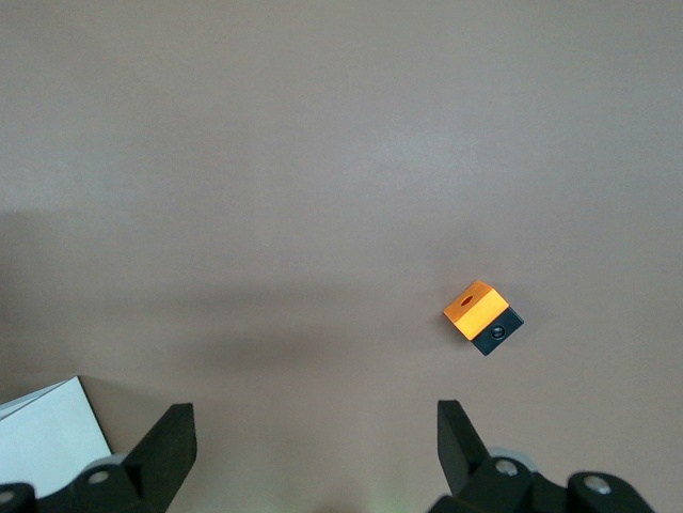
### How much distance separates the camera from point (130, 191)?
It's 61.8 centimetres away.

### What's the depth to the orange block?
That's 55.3 centimetres.

